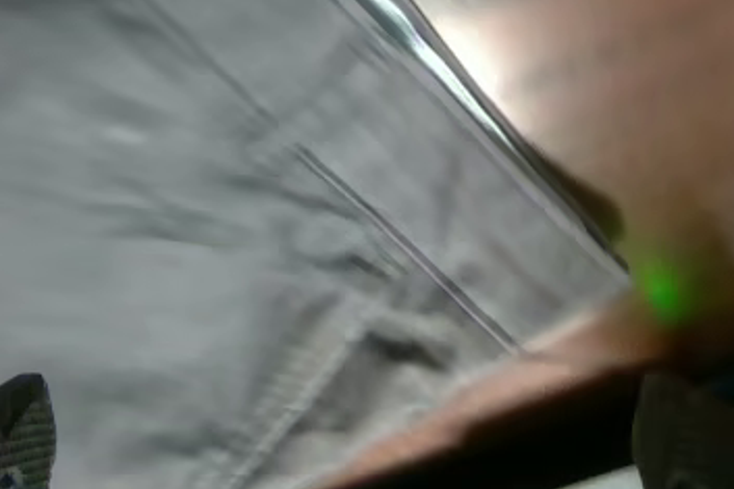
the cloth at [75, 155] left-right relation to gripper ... left
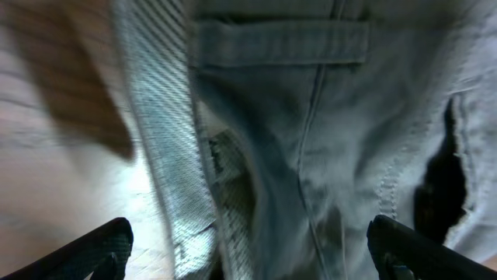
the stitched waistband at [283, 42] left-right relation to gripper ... right
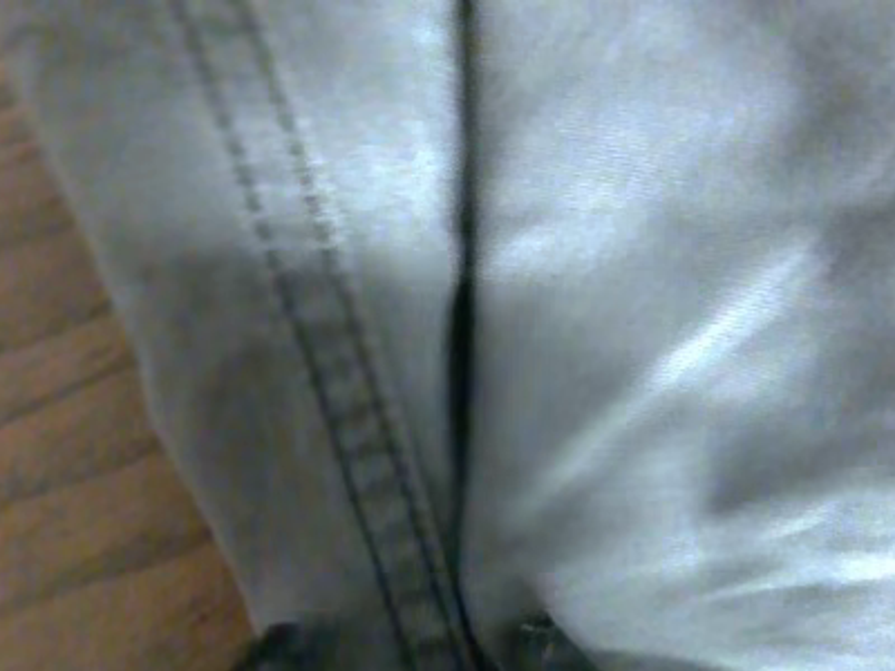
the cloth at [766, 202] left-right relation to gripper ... right
